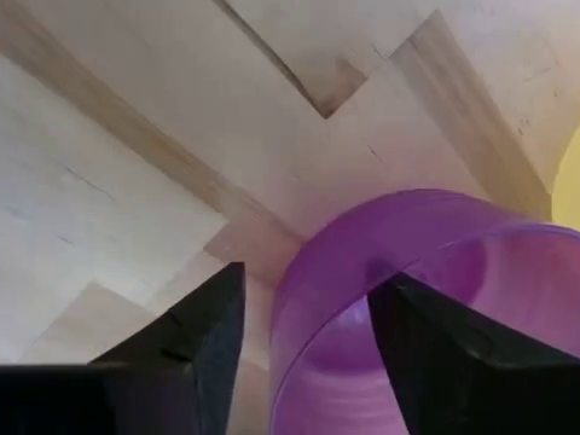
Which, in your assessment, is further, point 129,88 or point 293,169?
point 293,169

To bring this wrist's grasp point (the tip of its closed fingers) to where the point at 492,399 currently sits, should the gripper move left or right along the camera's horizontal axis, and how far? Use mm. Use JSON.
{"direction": "right", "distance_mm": 22}

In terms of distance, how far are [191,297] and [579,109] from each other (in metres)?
0.149

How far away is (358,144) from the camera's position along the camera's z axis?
0.425 feet

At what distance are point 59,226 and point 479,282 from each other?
0.152 m

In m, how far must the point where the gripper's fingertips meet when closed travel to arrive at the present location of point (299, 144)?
0.045

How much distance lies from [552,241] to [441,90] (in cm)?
6.1

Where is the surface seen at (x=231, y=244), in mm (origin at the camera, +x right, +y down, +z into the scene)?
(-20, 9, 137)

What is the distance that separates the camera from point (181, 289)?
14.1cm

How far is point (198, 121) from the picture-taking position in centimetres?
11.4

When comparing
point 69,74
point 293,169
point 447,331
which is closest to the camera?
point 447,331

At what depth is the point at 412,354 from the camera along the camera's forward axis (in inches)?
3.21

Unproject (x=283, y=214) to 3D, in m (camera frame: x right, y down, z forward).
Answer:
(-0.002, -0.001, 0.135)

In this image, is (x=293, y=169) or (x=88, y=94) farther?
(x=293, y=169)

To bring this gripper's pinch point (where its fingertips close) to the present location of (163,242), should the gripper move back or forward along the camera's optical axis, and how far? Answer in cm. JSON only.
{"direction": "forward", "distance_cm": 2.1}

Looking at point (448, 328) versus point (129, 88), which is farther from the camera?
point (129, 88)

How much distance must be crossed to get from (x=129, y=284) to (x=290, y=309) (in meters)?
0.057

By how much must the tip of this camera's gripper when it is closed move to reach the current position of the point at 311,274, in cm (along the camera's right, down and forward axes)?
(-0.1, -0.1, 1.6)

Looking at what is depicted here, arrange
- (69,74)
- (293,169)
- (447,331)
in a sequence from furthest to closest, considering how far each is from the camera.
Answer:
(293,169) > (69,74) > (447,331)

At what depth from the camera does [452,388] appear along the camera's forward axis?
68 millimetres

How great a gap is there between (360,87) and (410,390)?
0.085 meters

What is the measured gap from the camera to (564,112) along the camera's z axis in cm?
14.2

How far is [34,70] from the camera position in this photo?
0.099 metres

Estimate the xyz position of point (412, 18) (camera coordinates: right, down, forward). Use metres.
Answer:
(0.035, -0.057, 0.115)

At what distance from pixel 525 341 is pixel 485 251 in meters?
0.092

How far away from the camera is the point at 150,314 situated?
143mm

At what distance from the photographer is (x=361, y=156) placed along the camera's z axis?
0.433 feet
